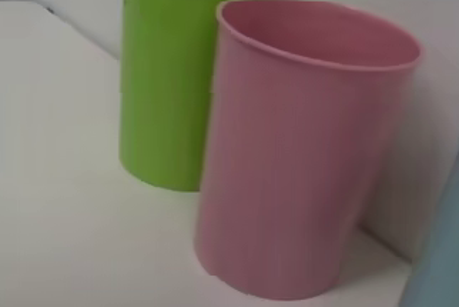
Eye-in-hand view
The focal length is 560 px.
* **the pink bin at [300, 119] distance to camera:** 39.8 cm
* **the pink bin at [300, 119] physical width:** 14.0 cm
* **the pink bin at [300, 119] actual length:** 26.4 cm
